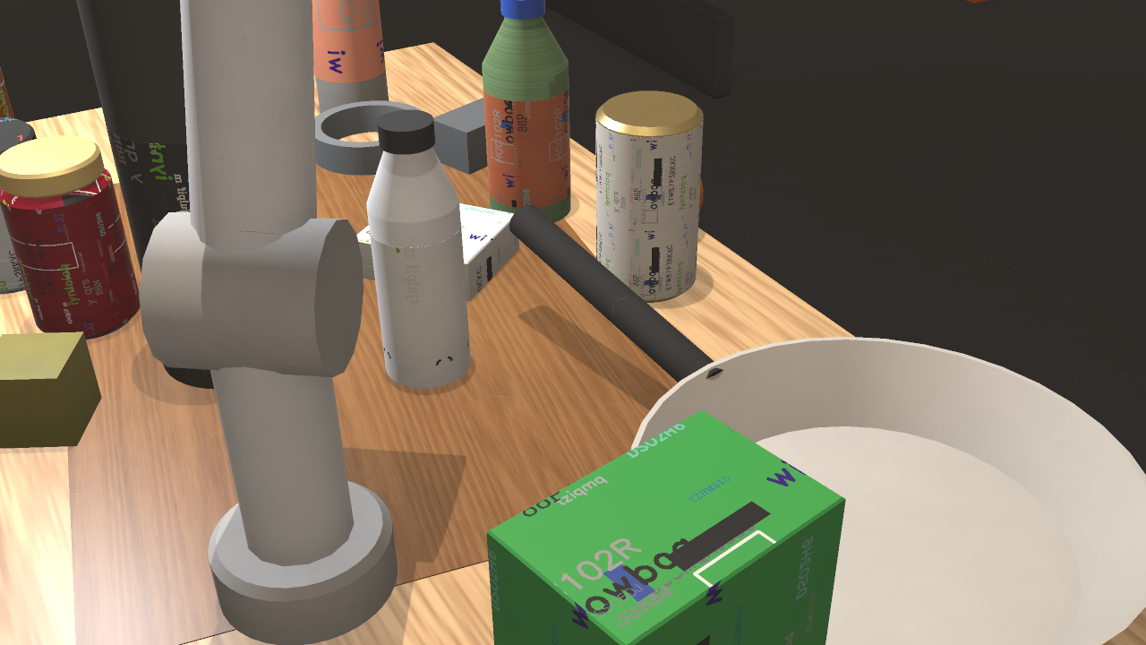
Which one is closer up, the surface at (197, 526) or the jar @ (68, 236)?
surface at (197, 526)
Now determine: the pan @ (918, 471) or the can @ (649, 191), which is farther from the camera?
can
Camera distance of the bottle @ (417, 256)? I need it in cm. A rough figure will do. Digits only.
65
